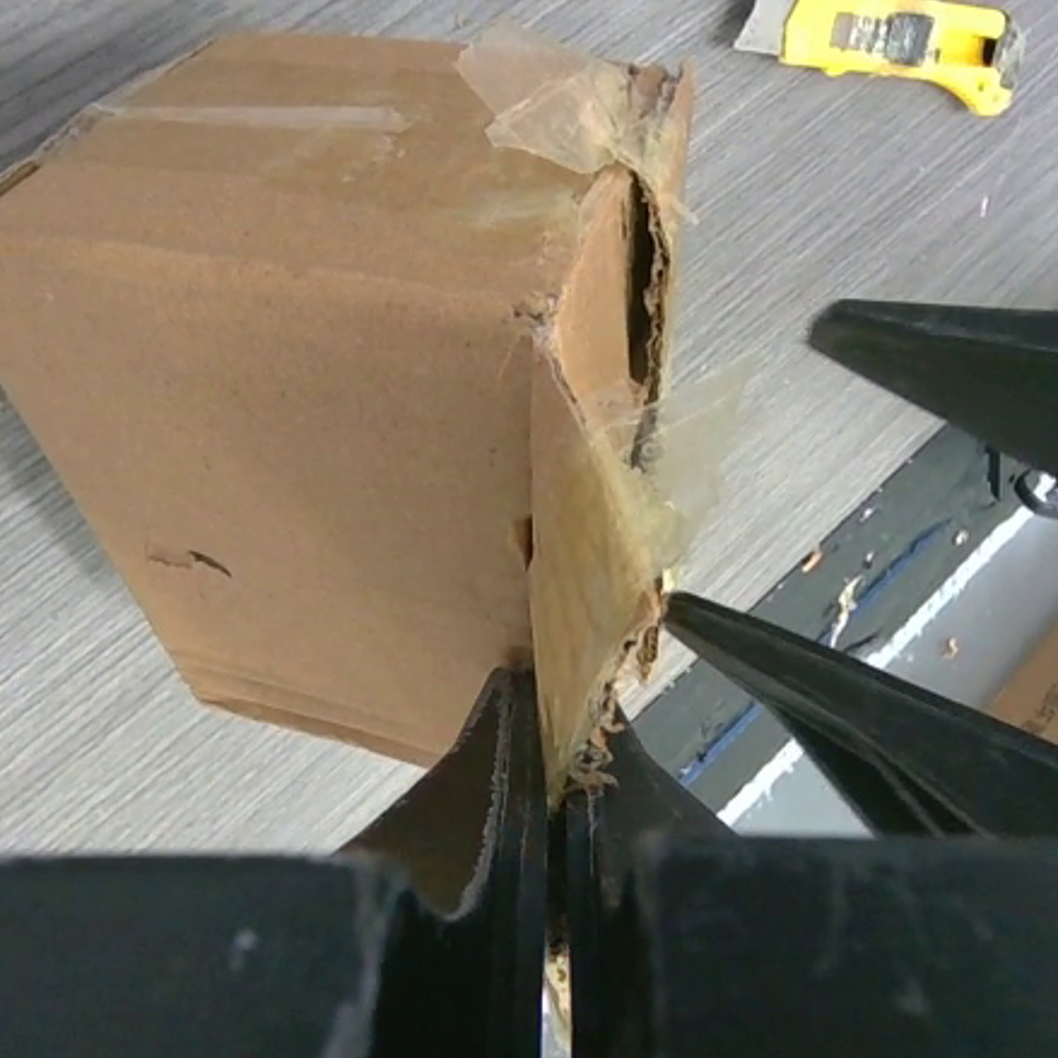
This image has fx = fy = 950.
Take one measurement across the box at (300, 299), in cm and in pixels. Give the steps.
Physical size ≈ 13.1 cm
Edge pixels: (272, 722), (318, 36)
Apparent size = √((318 − 272)² + (722 − 36)²) = 688 px
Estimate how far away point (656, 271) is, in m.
0.140
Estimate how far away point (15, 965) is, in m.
0.031
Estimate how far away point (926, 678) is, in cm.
56.1
